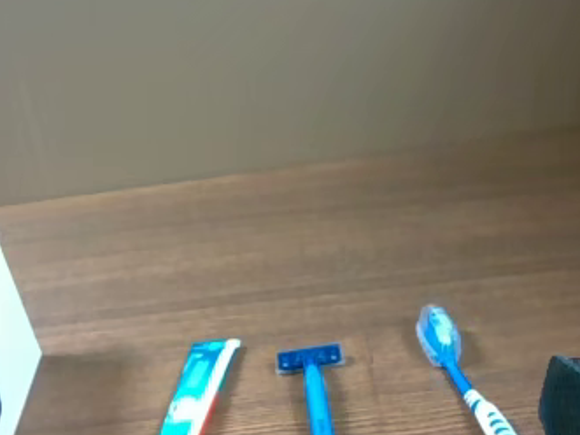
Input: Which half of the photo would a careless crop have to discard to lose the blue toothbrush at (438,337), left or right?
Output: Right
Input: To start with the rightmost of the two items in the image, which should the arm pick up, the blue toothbrush at (438,337) or the blue razor at (298,360)?
Output: The blue toothbrush
